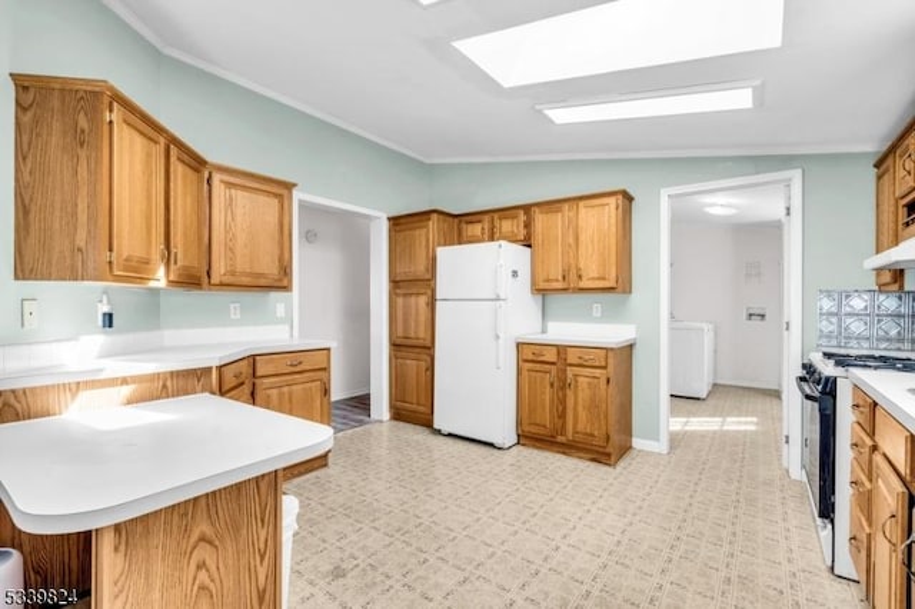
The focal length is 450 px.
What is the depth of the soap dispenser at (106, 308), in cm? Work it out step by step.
Edges: (104, 292), (106, 329)
Actual size ≈ 19.6 cm
Size in the image = √((106 - 104)² + (329 - 292)²) = 37 px
Distance from the camera = focal length × actual size / size in the image = 450 × 19.6 / 37 = 238.4 cm
